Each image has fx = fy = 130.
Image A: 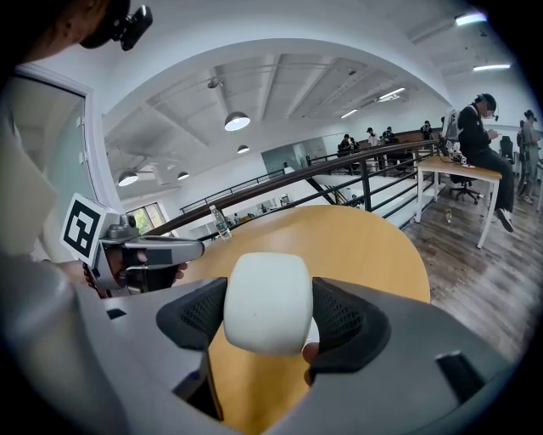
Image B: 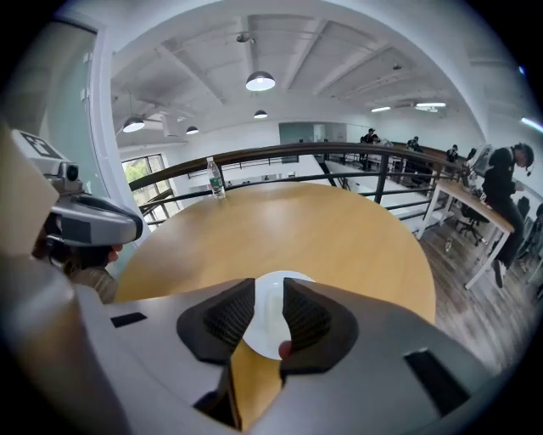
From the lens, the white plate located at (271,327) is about 15.7 cm away.
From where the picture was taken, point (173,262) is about 29.9 cm away.
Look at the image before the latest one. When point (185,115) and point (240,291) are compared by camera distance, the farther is point (185,115).
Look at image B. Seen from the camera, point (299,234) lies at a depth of 35.7 cm.
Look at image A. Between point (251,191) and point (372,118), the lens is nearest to point (251,191).
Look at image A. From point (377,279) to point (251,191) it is 83.0 cm.
